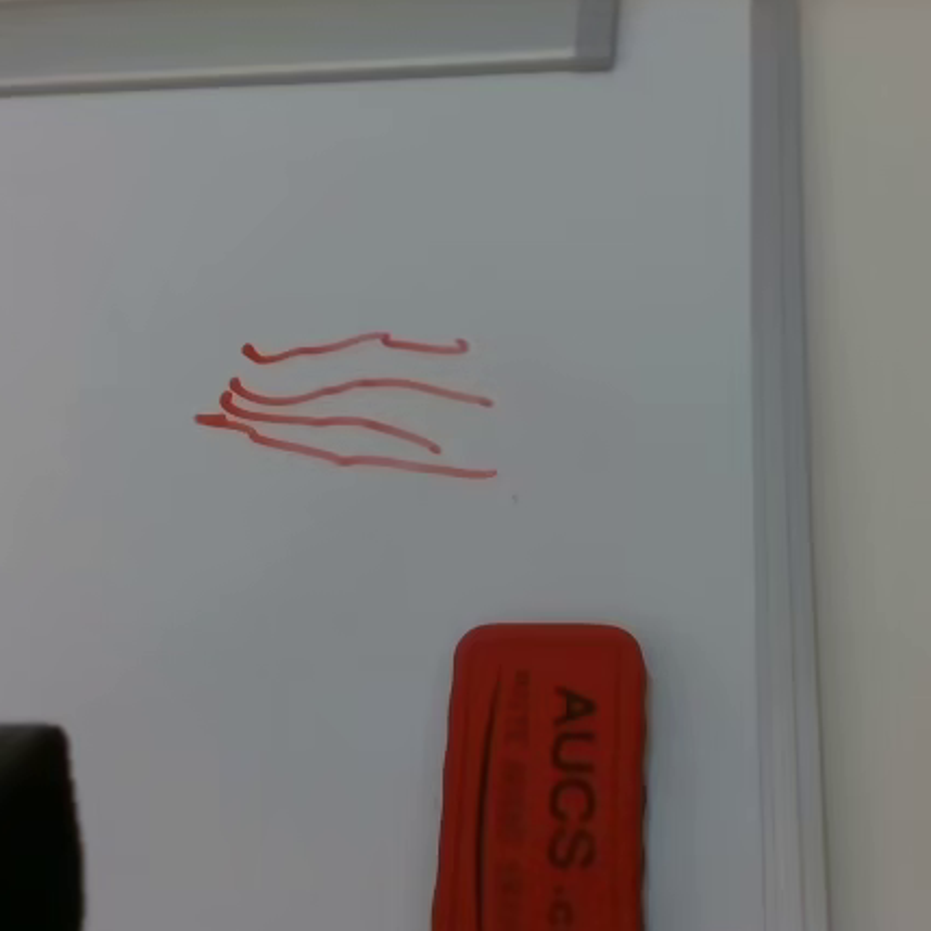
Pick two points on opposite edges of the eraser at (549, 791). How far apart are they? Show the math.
Actual span ≈ 5.8 cm
Edges: (442, 789), (642, 794)
Span in pixels = √((642 - 442)² + (794 - 789)²) = 200 px
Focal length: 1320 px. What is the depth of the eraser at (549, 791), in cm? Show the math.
Distance from the camera = focal length · actual span / span in pixels = 1320 · 5.8 / 200 = 38.3 cm
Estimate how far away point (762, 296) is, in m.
0.469
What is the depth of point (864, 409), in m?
0.451
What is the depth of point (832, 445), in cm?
44.7
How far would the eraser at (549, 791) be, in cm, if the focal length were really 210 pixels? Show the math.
Distance from the camera = focal length · actual span / span in pixels = 210 · 5.8 / 200 = 6.1 cm
